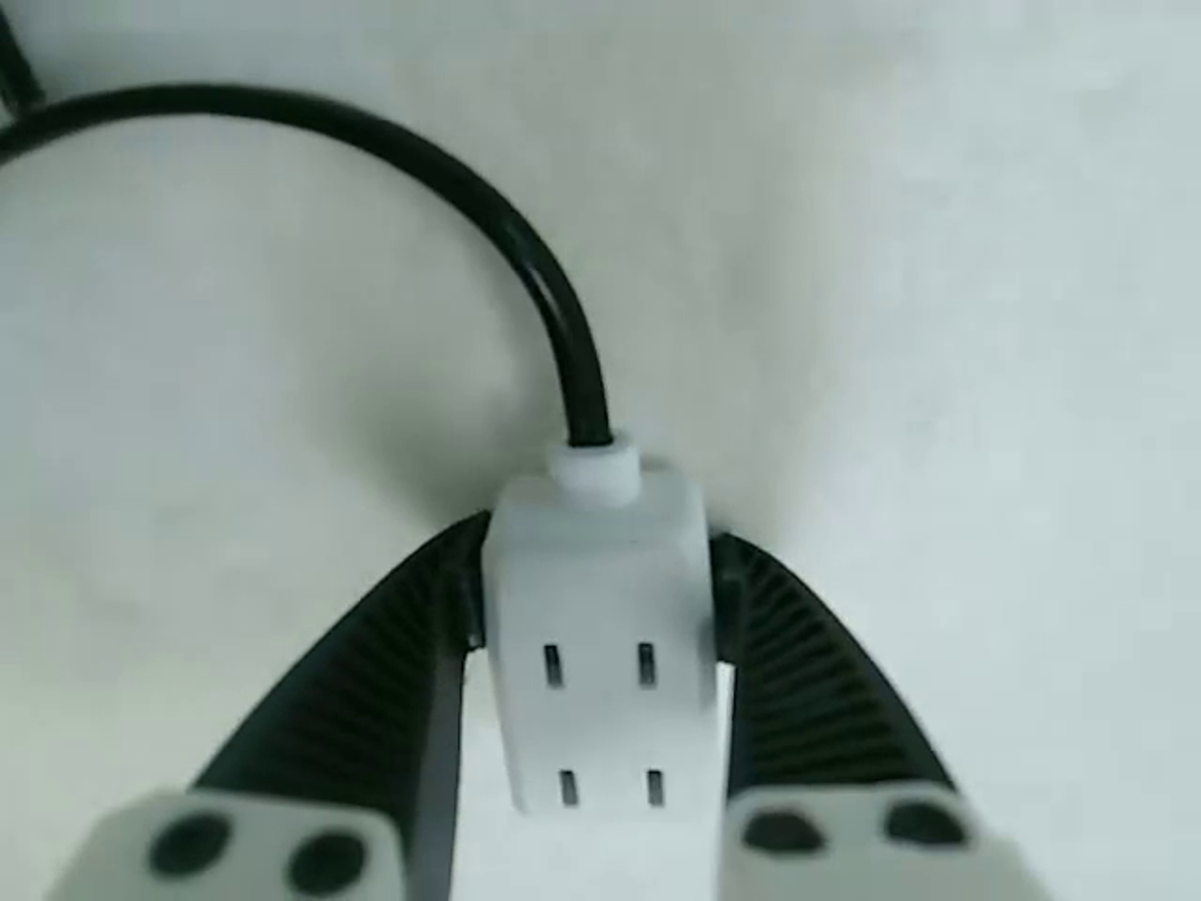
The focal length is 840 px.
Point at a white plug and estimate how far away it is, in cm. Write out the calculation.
Pixel: (597, 582)
Endpoints: (489, 636), (712, 622)
Apparent size = √((712 − 489)² + (636 − 622)²) = 223 px
True size ≈ 3.2 cm
Distance from the camera = focal length × true size ÷ apparent size = 840 × 3.2 ÷ 223 = 12.1 cm
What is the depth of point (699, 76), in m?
0.11
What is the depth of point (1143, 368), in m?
0.13
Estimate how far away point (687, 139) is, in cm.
11.5
